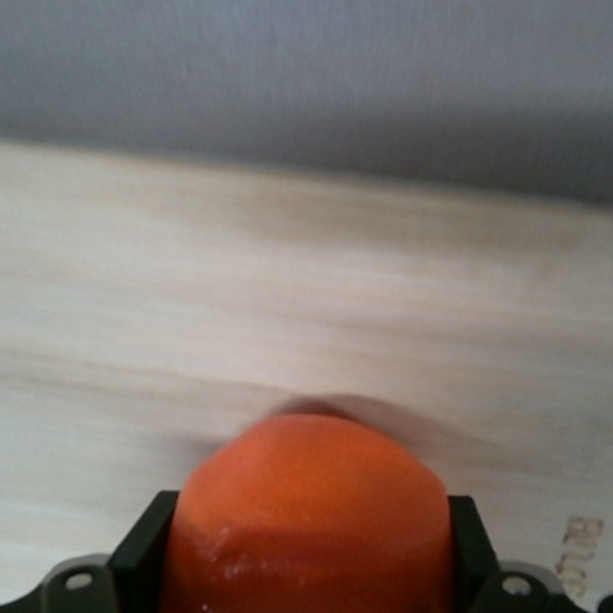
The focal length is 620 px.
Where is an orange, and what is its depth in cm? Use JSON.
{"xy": [308, 572], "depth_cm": 12.0}
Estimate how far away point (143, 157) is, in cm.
15.2
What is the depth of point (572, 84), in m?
0.148
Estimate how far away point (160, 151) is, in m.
0.160
